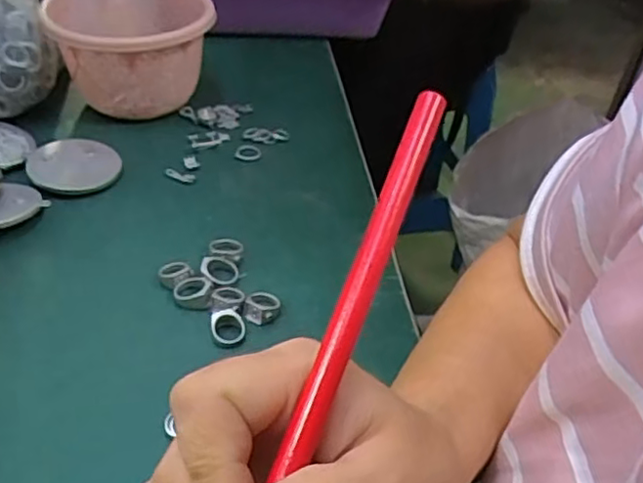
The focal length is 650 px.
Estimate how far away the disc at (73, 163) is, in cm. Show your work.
Endpoints: (25, 167), (122, 167)
Actual size ≈ 8.1 cm
Size in pixels = 122 - 25 = 97 px
Distance = focal length · actual size / size in pixels = 650 · 8.1 / 97 = 54.3 cm
